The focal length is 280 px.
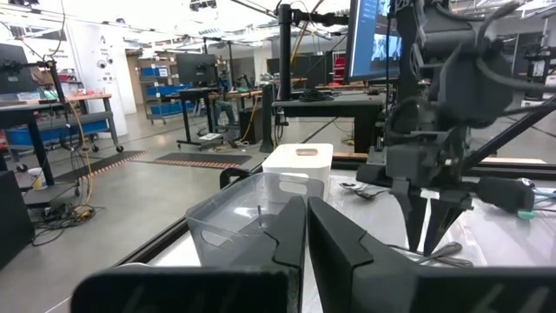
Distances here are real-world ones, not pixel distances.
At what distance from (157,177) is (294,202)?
3.626 m

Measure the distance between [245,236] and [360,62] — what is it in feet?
2.702

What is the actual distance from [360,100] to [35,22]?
5.745 m

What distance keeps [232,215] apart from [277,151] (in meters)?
0.243

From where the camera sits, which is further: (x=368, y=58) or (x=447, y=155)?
(x=368, y=58)

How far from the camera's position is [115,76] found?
557.8 centimetres

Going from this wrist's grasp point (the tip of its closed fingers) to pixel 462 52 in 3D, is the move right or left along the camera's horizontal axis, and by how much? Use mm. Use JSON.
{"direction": "right", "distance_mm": 163}

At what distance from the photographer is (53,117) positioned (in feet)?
10.391

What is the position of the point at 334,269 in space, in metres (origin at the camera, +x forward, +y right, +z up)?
(0.070, 0.013, -0.028)

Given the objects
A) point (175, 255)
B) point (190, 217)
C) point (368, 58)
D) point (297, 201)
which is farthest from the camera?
point (368, 58)

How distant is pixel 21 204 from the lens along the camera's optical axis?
2116 mm

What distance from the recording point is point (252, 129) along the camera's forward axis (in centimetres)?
457.5

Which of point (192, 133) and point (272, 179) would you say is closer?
point (272, 179)

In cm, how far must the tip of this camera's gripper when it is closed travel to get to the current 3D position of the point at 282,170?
44.3

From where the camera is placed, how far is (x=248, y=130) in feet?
15.025

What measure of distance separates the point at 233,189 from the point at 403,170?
0.910 ft

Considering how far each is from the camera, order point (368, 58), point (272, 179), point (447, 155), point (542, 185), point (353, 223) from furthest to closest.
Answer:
point (368, 58) → point (542, 185) → point (272, 179) → point (447, 155) → point (353, 223)

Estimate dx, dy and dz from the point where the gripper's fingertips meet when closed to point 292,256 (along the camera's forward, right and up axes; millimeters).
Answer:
(-48, -8, -2)

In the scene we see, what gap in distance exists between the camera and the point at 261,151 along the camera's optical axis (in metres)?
4.177

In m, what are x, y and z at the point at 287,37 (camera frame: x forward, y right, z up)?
(1.181, 0.028, 0.509)

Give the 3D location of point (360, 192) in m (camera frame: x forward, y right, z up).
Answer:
(0.602, 0.170, -0.072)

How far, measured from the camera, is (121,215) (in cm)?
249.9

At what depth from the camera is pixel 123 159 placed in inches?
166.61

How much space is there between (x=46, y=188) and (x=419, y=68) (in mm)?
3595

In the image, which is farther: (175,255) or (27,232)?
(27,232)

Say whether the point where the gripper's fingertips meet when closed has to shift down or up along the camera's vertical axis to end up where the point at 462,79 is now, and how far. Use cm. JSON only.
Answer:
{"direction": "up", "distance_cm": 9.4}

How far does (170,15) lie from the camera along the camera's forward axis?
5581 mm
